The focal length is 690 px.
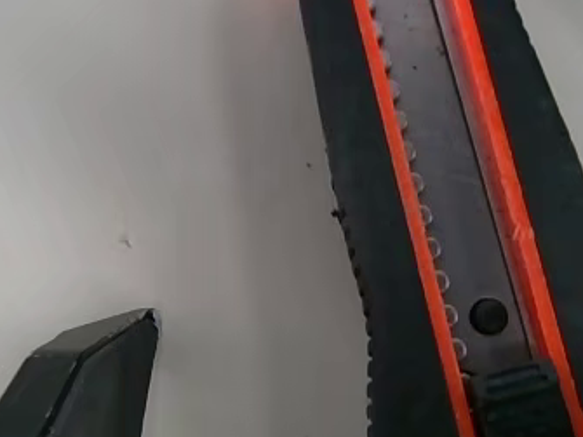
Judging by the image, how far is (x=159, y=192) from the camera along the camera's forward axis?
0.353 ft

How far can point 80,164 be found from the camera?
0.360 feet

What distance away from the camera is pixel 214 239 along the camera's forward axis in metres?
0.105

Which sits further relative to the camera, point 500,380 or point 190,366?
point 190,366

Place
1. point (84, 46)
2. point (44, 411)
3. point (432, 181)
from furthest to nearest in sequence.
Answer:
point (84, 46)
point (432, 181)
point (44, 411)

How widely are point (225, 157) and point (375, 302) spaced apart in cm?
3.7

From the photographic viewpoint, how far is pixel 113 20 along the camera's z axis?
115 mm

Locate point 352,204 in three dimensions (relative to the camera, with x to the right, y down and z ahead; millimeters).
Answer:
(8, -2, 90)

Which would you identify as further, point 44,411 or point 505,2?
point 505,2

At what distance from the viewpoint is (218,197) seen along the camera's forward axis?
107 millimetres

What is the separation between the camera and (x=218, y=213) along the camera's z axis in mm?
106

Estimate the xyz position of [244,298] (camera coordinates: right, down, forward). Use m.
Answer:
(-0.007, 0.012, 0.103)

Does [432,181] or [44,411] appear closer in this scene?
[44,411]

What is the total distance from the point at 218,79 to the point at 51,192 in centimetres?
3.1

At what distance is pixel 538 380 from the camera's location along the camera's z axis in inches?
3.10

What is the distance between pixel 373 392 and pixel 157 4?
0.072 meters

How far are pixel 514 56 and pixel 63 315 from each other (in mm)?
74

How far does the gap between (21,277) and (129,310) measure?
0.018 meters

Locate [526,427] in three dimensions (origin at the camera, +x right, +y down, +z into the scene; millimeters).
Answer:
(27, 24, 77)

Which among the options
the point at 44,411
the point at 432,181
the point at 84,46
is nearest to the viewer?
the point at 44,411

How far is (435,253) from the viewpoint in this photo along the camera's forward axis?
87 millimetres

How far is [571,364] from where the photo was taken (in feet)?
0.260

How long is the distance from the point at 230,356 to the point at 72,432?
33mm
